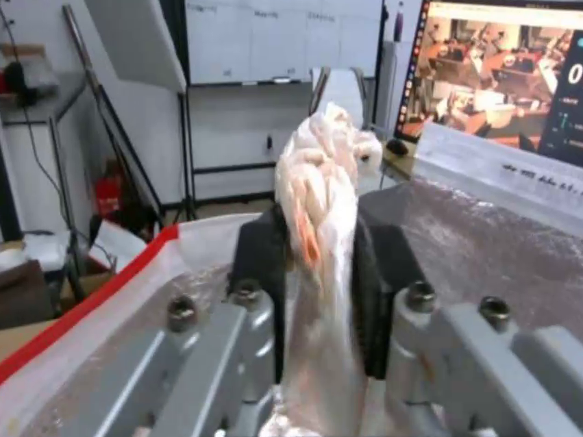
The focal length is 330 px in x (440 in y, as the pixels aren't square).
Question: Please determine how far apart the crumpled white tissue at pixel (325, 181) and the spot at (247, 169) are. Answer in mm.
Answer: 2915 millimetres

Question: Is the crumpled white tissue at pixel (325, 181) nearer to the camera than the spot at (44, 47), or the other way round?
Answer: The crumpled white tissue at pixel (325, 181)

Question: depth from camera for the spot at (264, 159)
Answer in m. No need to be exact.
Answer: 3.11 metres

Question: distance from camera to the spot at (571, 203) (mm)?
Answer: 224 millimetres

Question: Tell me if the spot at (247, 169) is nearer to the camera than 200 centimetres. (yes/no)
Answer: No

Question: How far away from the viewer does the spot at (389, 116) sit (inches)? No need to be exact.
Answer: 125 inches

